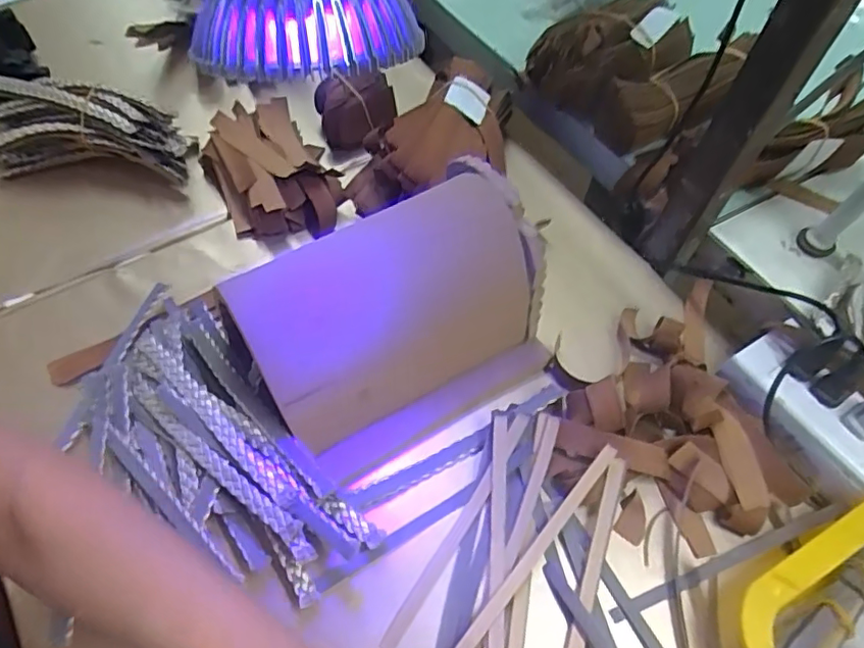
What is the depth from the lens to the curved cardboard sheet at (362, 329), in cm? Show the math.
Edge pixels: (265, 386), (542, 242)
Real span across the line of sight ~ 20.5 cm
Span in the image = sqrt((542 - 265)**2 + (386 - 242)**2) = 312 px
Focal length ~ 580 px
Depth = focal length * real span / span in the image = 580 * 20.5 / 312 = 38.1 cm
